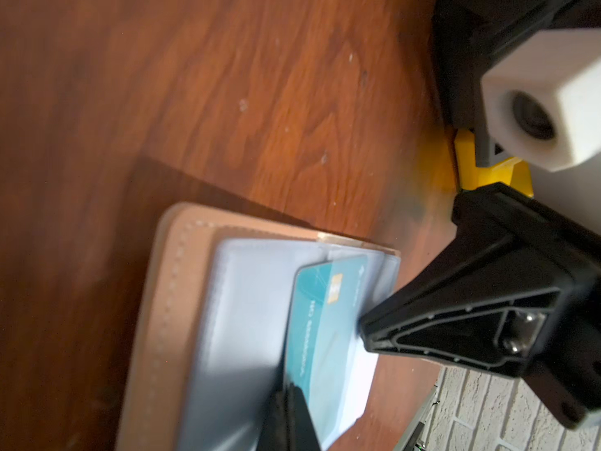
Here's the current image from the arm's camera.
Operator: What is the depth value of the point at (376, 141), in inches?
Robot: 5 in
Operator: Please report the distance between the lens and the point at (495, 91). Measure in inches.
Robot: 4 in
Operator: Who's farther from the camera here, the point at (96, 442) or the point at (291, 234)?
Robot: the point at (291, 234)
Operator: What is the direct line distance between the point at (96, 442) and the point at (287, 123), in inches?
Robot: 3 in
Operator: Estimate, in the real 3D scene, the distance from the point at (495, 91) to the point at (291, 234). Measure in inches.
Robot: 3 in
